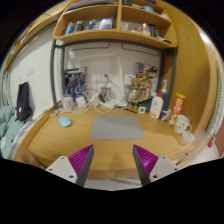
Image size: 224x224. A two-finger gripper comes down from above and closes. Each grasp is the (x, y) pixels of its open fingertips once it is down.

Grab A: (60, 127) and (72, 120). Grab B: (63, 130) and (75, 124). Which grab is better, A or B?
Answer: A

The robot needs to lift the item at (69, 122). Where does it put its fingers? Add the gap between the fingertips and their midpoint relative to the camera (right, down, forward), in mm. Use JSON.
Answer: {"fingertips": [[58, 125], [71, 120]], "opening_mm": 90, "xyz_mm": [-274, 67, 457]}

